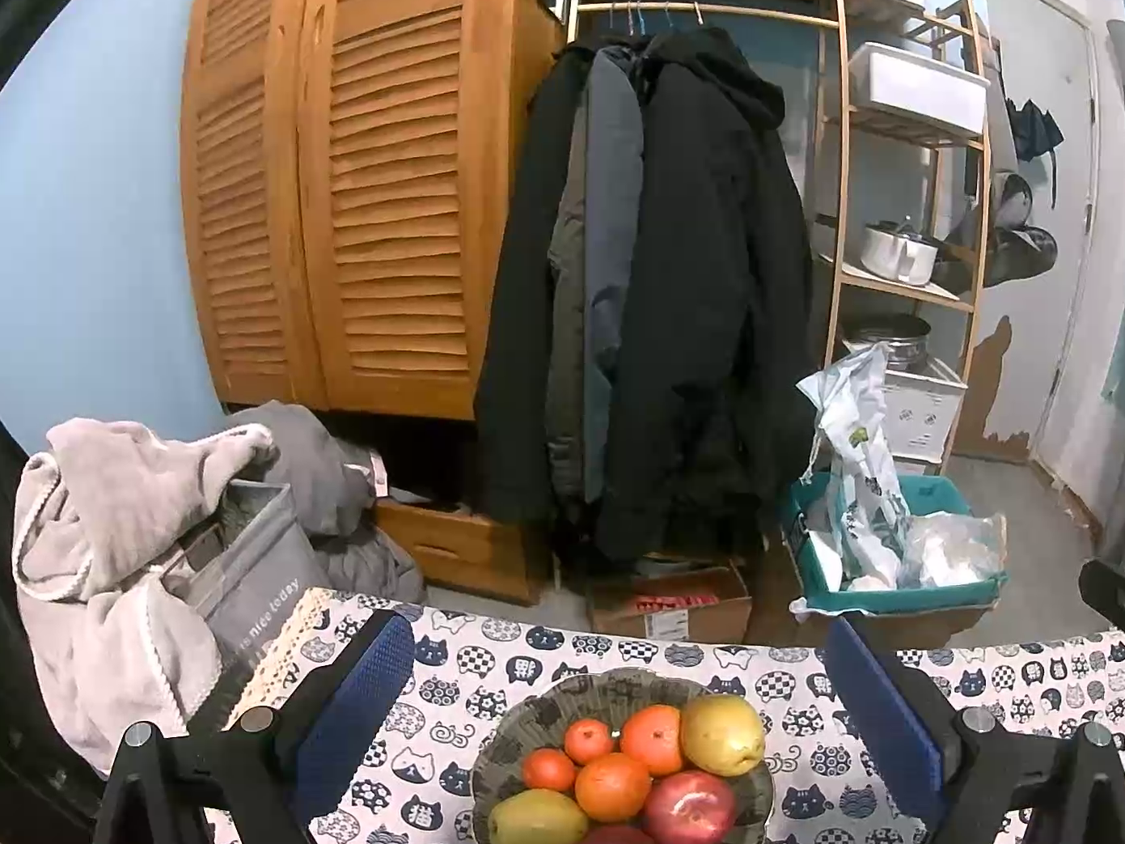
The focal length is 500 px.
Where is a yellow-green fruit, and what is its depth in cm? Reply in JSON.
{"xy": [536, 827], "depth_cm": 29.8}
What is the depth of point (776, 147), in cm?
77.5
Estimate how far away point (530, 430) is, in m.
0.685
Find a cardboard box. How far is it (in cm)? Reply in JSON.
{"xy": [612, 615], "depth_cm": 84.2}
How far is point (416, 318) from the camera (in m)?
0.713
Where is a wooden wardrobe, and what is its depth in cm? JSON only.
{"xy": [365, 253], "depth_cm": 66.5}
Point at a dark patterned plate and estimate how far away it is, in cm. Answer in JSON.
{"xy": [608, 695], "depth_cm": 45.4}
